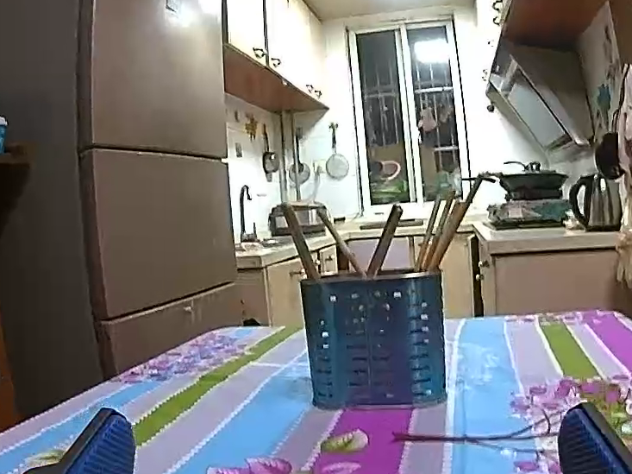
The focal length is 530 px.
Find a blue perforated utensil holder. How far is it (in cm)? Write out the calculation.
Position in the image: (377, 334)
Edges: (307, 343), (444, 337)
Size in the image = √((444 - 307)² + (343 - 337)²) = 137 px
Physical size ≈ 14.5 cm
Distance from the camera = focal length × physical size / size in the image = 530 × 14.5 / 137 = 56.1 cm
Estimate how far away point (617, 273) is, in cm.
163.9
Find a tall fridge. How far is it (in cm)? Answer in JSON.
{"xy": [89, 30], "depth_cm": 94.2}
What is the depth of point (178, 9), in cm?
122.2
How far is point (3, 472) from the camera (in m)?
0.395
